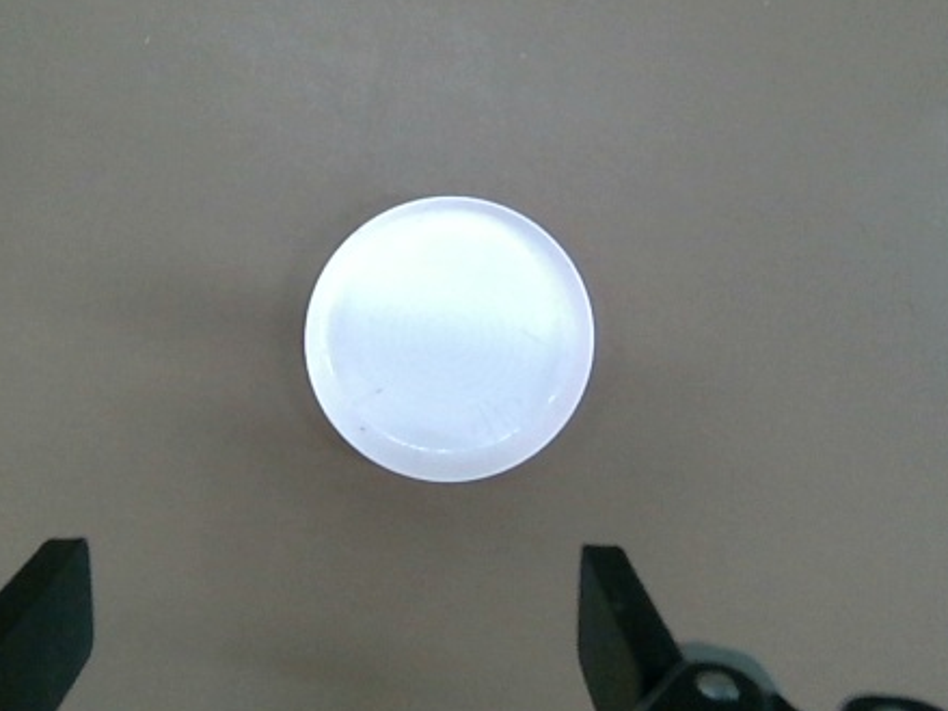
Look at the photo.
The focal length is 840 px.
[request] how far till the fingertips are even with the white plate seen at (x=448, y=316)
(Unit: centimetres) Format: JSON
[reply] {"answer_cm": 38.4}
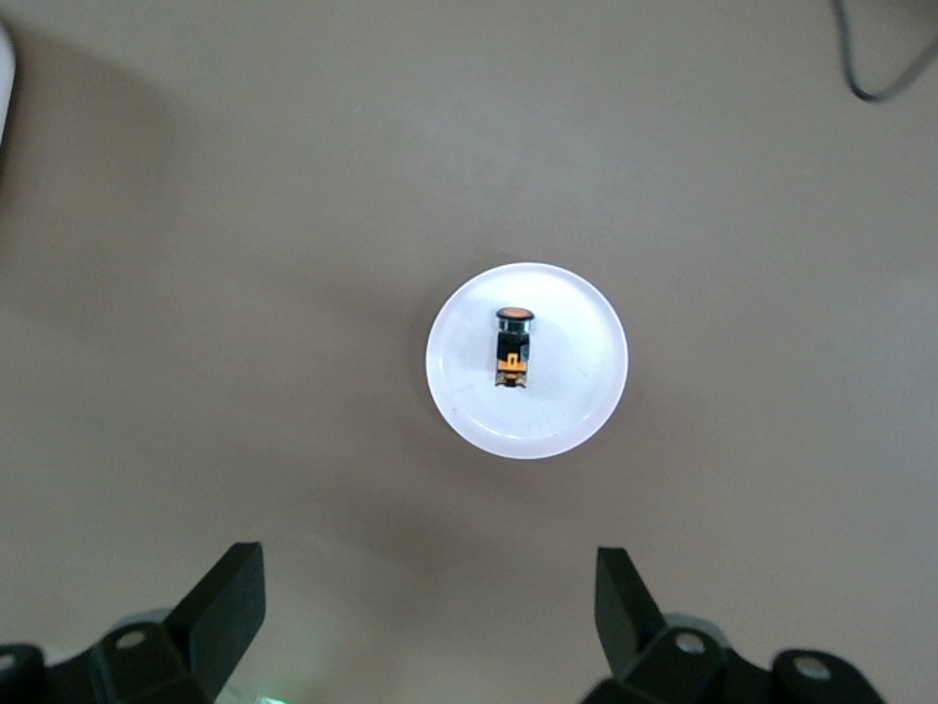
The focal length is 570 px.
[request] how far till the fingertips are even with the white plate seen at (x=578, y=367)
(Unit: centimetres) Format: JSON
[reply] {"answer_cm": 37.4}
